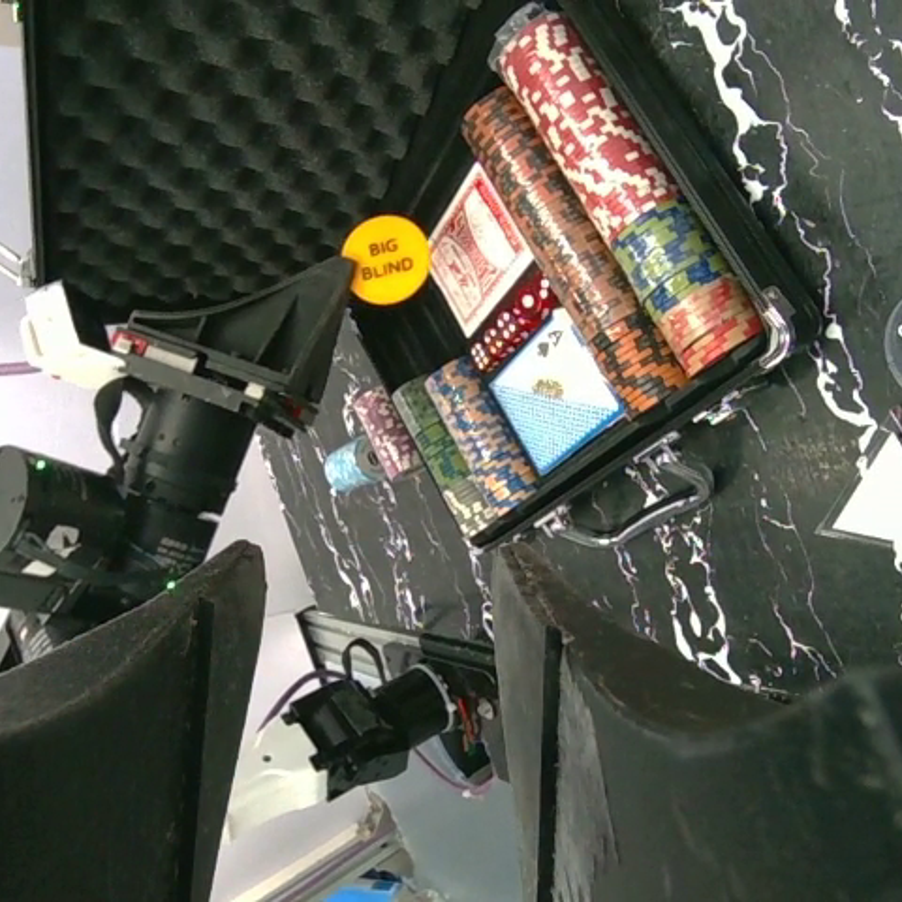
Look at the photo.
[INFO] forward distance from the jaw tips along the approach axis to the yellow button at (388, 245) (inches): 11
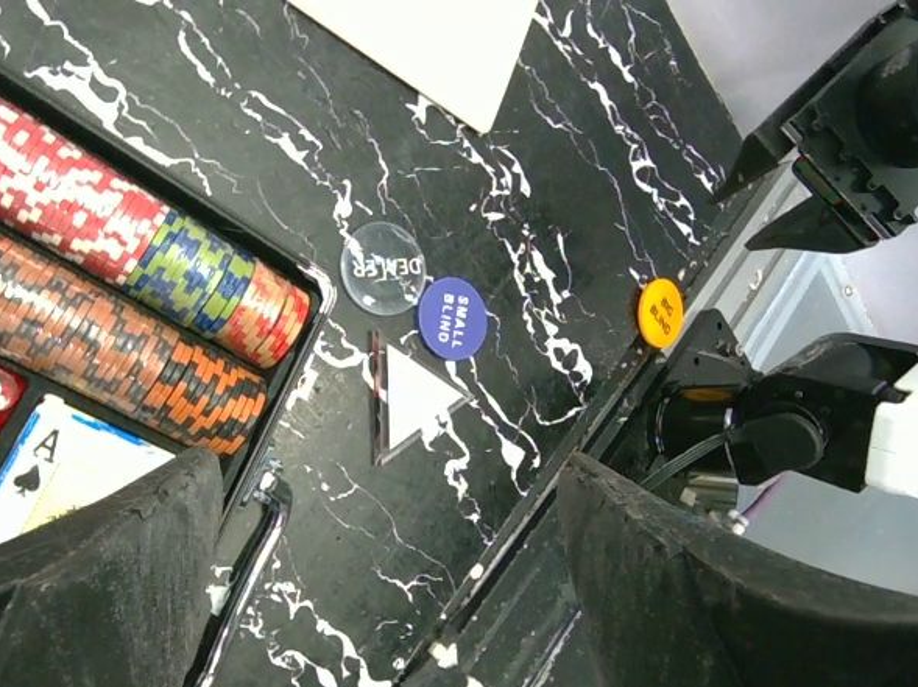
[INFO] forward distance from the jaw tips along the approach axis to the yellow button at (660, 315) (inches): 10
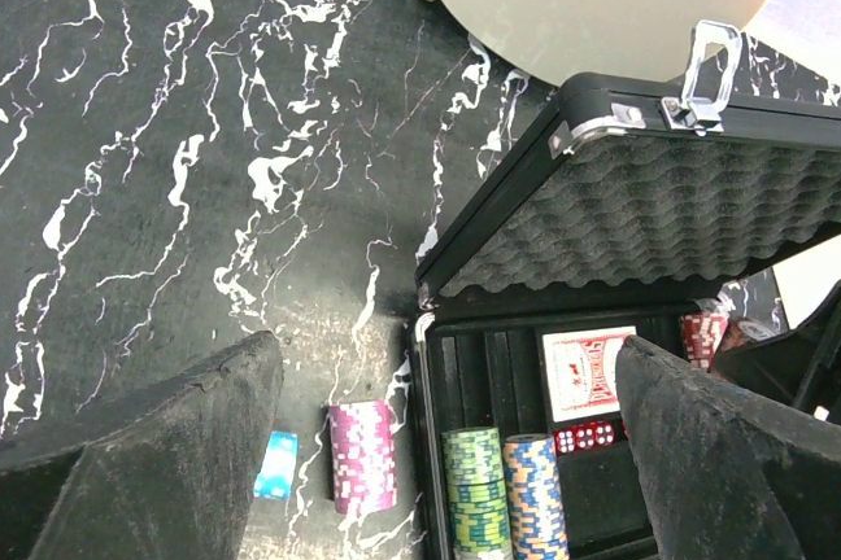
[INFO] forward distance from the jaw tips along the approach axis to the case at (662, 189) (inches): 6
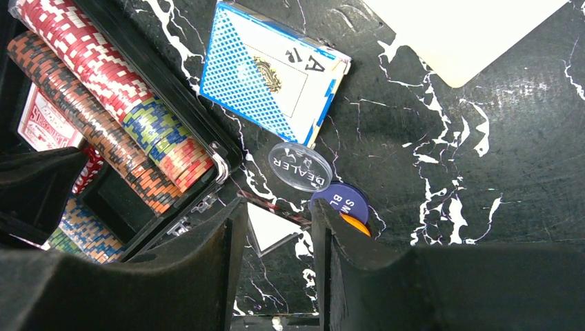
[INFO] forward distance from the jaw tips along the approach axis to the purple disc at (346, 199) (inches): 2
